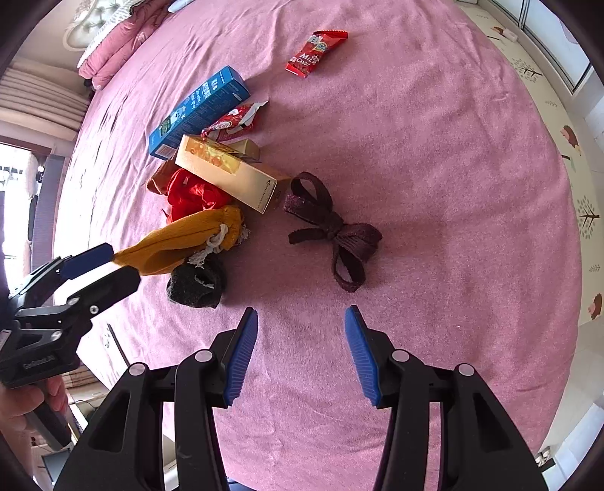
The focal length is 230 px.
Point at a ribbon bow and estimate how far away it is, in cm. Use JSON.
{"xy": [332, 230], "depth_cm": 19.7}
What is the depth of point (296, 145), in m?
0.23
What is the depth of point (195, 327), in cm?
27.1
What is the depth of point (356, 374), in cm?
19.1
